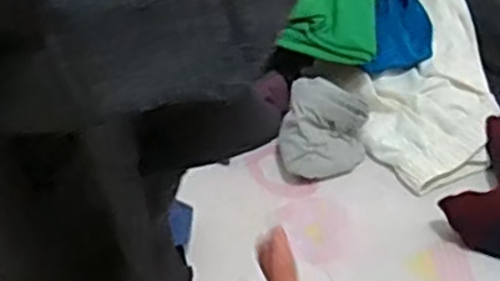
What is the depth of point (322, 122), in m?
0.872
